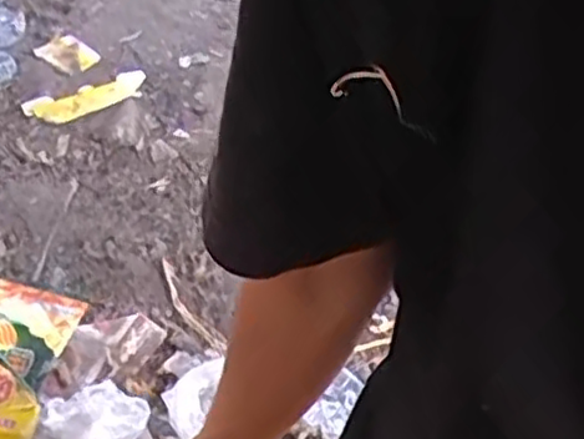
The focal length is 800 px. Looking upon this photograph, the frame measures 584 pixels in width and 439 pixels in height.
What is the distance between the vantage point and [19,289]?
34.12 inches

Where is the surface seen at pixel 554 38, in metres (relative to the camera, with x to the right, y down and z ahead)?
(0.079, -0.054, 0.245)

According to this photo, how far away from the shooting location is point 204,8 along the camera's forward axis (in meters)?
1.211

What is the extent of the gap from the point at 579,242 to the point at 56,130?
33.89 inches

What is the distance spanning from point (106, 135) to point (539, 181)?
81.1 centimetres

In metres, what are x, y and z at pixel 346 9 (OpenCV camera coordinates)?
(0.018, -0.071, 0.272)

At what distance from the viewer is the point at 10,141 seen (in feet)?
3.311

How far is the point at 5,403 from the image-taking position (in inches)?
30.88

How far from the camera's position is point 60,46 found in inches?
44.18

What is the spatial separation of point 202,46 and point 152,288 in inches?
16.06

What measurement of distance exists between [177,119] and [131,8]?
263mm

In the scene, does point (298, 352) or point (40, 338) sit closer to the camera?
point (298, 352)

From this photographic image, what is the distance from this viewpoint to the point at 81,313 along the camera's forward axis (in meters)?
0.856

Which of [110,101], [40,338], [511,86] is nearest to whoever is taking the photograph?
[511,86]

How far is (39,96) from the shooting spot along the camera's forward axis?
104.1 centimetres

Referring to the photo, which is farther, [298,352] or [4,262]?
[4,262]

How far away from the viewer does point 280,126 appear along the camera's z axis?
0.325 metres

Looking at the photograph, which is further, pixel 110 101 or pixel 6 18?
pixel 6 18

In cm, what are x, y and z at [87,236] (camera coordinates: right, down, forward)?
(-23.7, 2.0, 92.3)

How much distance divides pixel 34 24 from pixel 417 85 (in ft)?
3.317

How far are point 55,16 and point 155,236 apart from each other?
447mm

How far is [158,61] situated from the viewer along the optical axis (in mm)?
1121

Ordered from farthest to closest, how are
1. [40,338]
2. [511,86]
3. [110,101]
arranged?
1. [110,101]
2. [40,338]
3. [511,86]
